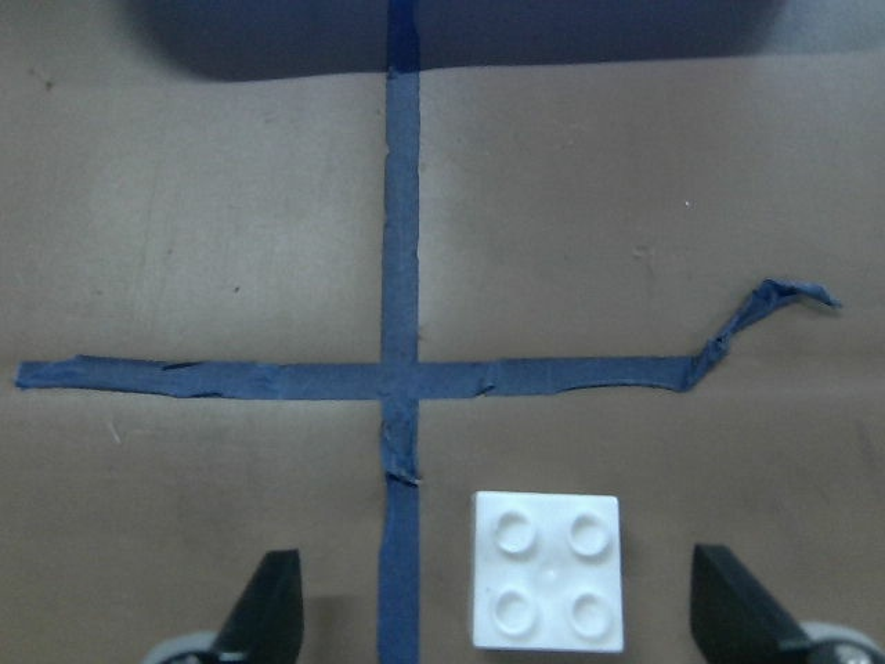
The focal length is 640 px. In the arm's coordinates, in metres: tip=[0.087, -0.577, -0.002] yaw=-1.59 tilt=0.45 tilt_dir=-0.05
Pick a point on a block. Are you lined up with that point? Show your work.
Block: at (545, 547)
Where the gripper would land: (492, 563)
Offset right in the picture ≈ 0.011 m
Offset up in the picture ≈ 0.003 m
Picture right, in the arm's axes = (cos(yaw), sin(yaw)) = (cos(-1.59), sin(-1.59)) = (-0.019, -1.000)
Picture up, in the arm's axes = (-sin(yaw), cos(yaw)) = (1.000, -0.019)
Move = offset right × picture right + offset up × picture up = 0.011 × (-0.019, -1.000) + 0.003 × (1.000, -0.019) = (0.003, -0.011) m
Target = tip + move = (0.087, -0.577) + (0.003, -0.011) = (0.090, -0.588) m
Distance to move = √(0.003² + (-0.011)²) = 0.011 m
Lined up (within 0.02 m)? 0.011 < 0.02, so yes
